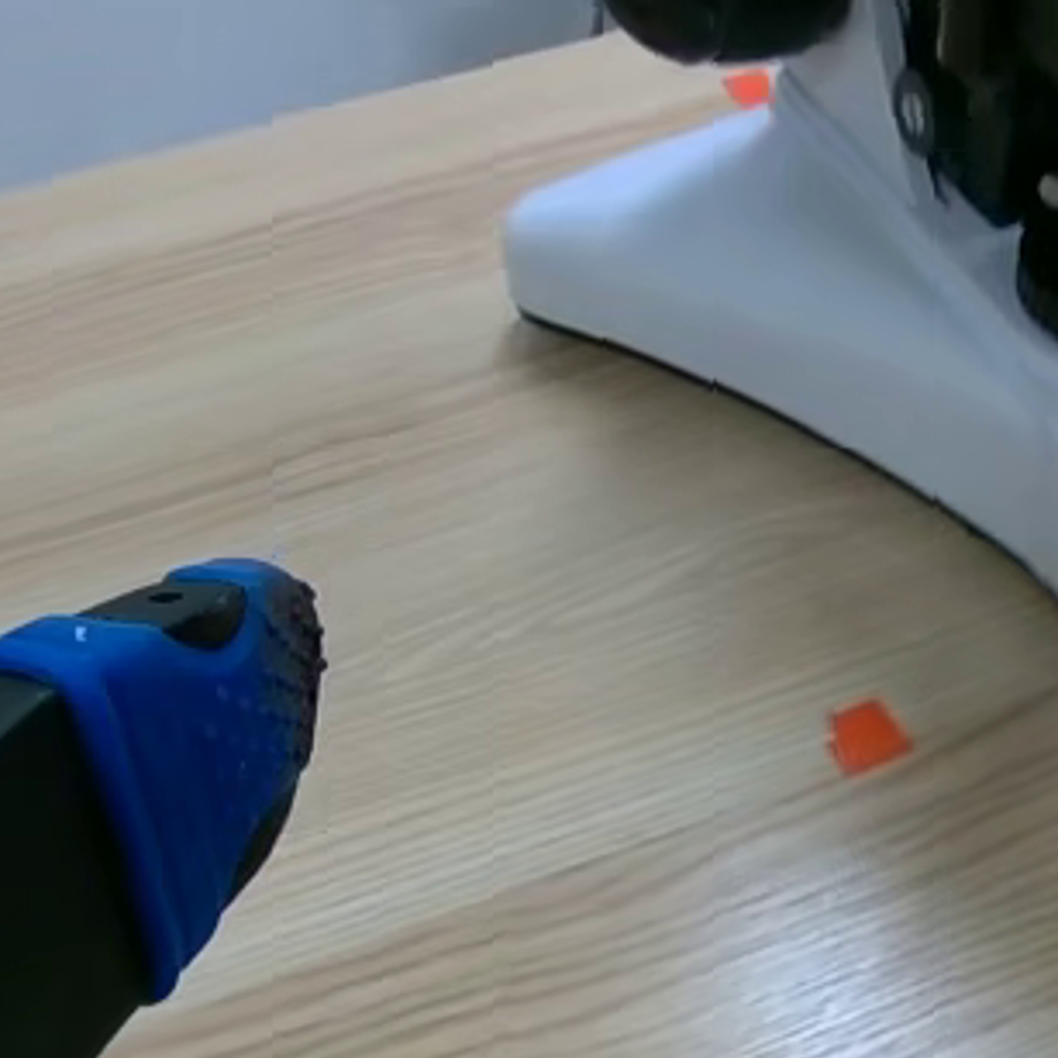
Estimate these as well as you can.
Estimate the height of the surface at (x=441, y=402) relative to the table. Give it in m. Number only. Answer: 0.000
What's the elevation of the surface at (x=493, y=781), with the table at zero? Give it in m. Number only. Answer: 0.000
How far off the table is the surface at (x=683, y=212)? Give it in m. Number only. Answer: 0.055
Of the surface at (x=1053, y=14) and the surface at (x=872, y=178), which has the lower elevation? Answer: surface at (x=872, y=178)
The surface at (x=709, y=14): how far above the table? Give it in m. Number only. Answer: 0.121
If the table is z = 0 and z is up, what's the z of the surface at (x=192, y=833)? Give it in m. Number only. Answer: 0.203
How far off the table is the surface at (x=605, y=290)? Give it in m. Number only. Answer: 0.034
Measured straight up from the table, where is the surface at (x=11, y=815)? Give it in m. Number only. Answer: 0.219
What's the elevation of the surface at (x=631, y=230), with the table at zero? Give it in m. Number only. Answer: 0.050
